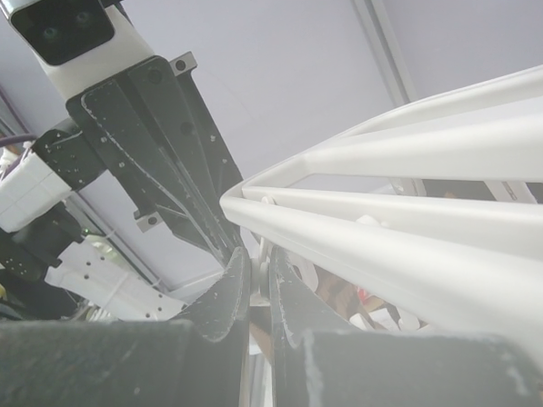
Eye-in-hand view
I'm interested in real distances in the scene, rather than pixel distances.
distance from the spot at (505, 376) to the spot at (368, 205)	3.1 inches
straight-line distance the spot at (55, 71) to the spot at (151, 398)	8.4 inches
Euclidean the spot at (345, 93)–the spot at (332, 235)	22.6 inches
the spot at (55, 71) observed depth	7.4 inches
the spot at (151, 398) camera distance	1.1 inches
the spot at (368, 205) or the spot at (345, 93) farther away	the spot at (345, 93)
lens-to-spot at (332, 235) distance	4.1 inches
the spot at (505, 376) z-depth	1.2 inches
